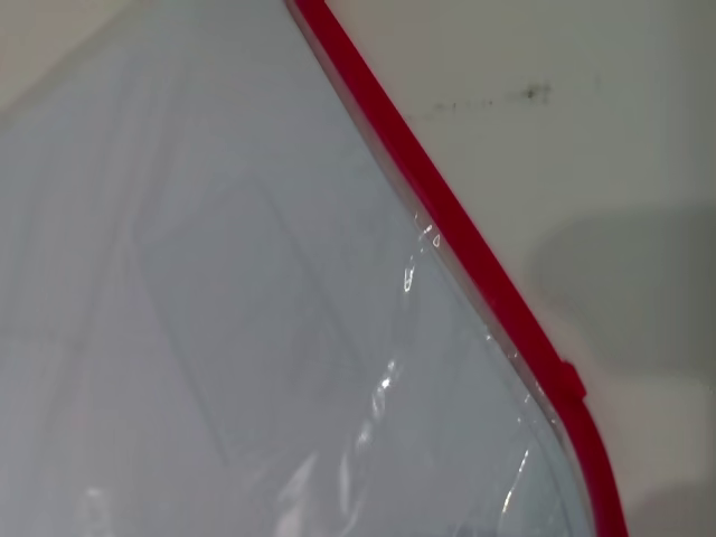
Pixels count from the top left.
Question: At what distance from the camera does the point at (629, 440) appear?
Answer: 20.2cm

Question: Can you tell how far the point at (687, 102) is from the camera?
Answer: 21.5cm

Question: Of the point at (391, 492) and the point at (330, 47), which has the smaller depth?
Answer: The point at (391, 492)

Question: Say the depth of the point at (248, 247).
Answer: 26.7cm

Question: Tell me the distance between the point at (330, 47) and the point at (248, 247).
Answer: 8.5cm

Question: From where this photo was taken, how far away is the point at (120, 267)?
Answer: 28.9cm

Question: The point at (629, 440) from the point at (245, 62), distance?
Answer: 20.4cm

Question: Compute the depth of the point at (245, 62) in camera coordinates.
Answer: 28.6cm

